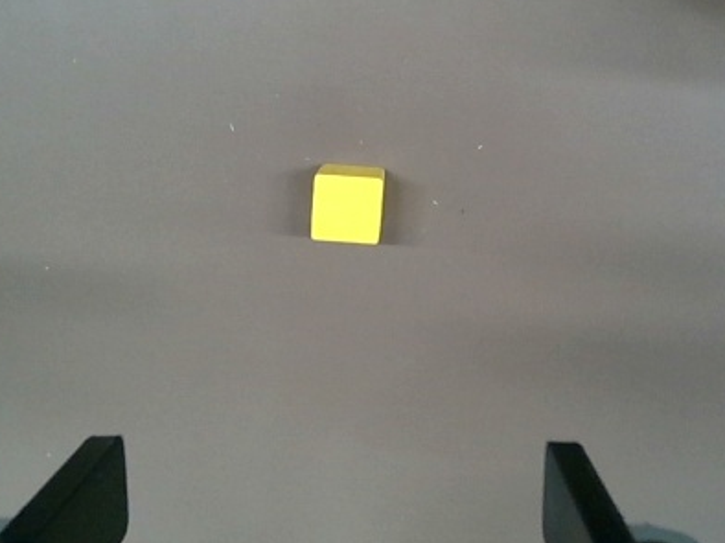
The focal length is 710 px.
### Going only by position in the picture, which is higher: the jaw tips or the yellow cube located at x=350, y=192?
the yellow cube located at x=350, y=192

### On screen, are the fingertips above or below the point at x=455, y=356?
below

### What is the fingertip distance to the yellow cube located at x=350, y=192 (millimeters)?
~355 mm

